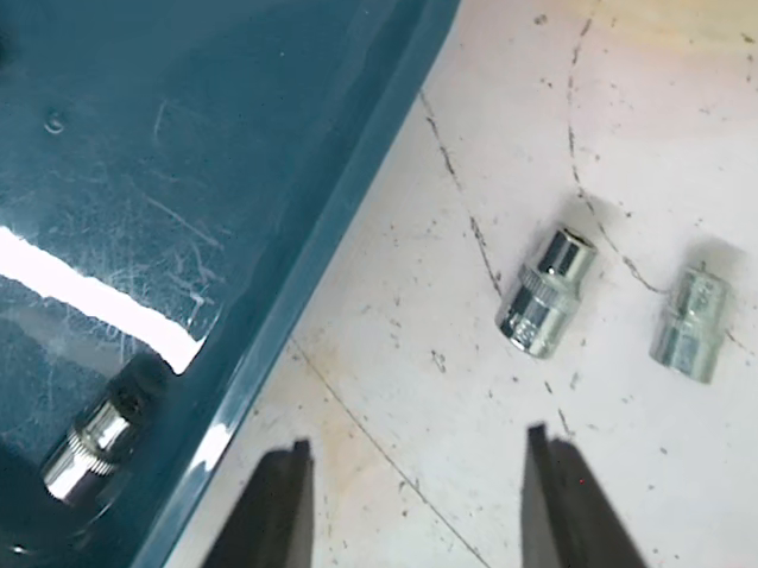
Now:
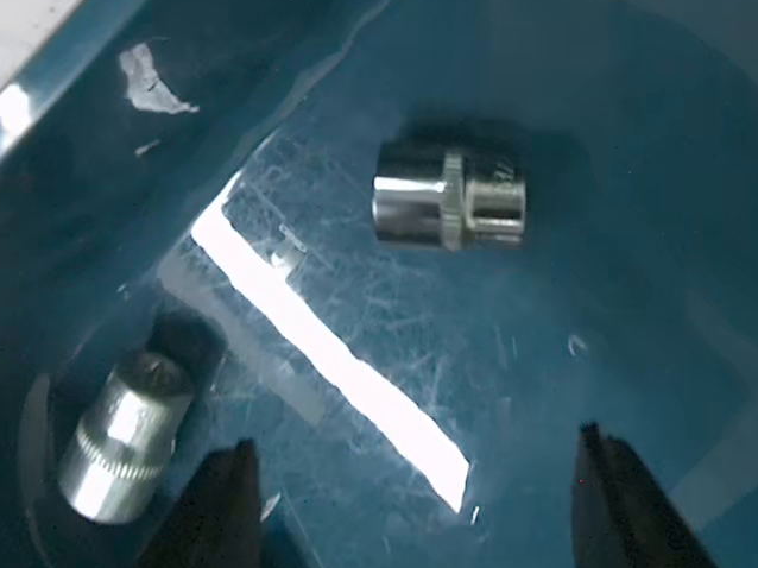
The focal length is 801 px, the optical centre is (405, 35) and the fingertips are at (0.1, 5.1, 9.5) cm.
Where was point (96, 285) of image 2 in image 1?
out of view
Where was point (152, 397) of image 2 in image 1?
out of view
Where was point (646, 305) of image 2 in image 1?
[85, 81]
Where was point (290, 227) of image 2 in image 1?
out of view
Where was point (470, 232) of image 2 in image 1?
out of view
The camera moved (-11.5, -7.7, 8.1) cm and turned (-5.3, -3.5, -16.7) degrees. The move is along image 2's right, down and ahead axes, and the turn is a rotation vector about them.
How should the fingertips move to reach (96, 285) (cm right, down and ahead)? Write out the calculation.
Match in image 1: out of view, so can't triangulate
Depth ≈ 15.4 cm
Right of the camera ≈ -5.9 cm
Down from the camera ≈ 4.5 cm
From the fingertips = (right, down, depth) - fingertips = (-5.9, 4.5, 15.4) - (0.1, 5.1, 9.5) = (-6.0, -0.6, 5.9) cm
Would closing now pinch that exact spot? no
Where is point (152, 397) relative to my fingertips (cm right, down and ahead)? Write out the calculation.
Match in image 1: out of view, so can't triangulate
Depth ≈ 14.6 cm
Right of the camera ≈ -4.6 cm
Down from the camera ≈ 6.2 cm
From the fingertips = (right, down, depth) - fingertips = (-4.6, 6.2, 14.6) - (0.1, 5.1, 9.5) = (-4.7, 1.1, 5.1) cm
Would closing now pinch that exact spot? no
